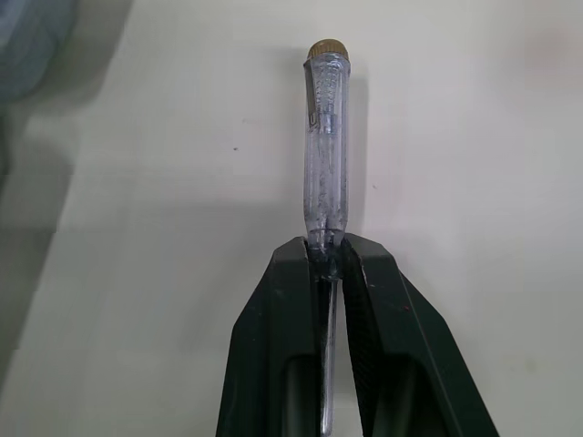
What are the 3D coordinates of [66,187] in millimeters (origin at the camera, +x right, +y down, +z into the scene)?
(-66, -9, 102)

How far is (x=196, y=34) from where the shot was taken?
116mm

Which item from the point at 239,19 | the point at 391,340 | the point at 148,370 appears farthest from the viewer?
the point at 239,19

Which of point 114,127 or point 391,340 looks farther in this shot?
point 114,127

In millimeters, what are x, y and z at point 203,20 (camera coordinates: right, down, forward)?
(-30, -66, 118)

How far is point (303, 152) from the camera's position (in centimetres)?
10.7

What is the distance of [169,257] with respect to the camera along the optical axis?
0.323 ft

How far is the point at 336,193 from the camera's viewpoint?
0.098 metres

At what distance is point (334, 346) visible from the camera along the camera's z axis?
0.310 feet

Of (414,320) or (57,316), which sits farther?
(57,316)

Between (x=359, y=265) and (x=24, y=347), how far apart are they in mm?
88

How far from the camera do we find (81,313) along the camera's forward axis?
0.094m

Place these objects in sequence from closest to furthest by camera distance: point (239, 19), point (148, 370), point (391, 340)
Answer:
1. point (391, 340)
2. point (148, 370)
3. point (239, 19)

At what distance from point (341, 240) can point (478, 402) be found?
51 millimetres

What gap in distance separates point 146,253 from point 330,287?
51 millimetres

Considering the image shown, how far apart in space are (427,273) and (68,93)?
0.118 m

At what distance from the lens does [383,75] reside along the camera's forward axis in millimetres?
114

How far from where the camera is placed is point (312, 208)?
98 millimetres

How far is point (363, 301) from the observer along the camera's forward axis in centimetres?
6.9

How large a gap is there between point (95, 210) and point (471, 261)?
10.7 cm

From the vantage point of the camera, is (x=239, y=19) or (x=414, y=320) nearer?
(x=414, y=320)

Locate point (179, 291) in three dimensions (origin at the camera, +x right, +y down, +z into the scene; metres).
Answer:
(-0.031, 0.020, 0.096)

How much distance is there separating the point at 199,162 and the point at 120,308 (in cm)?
4.6
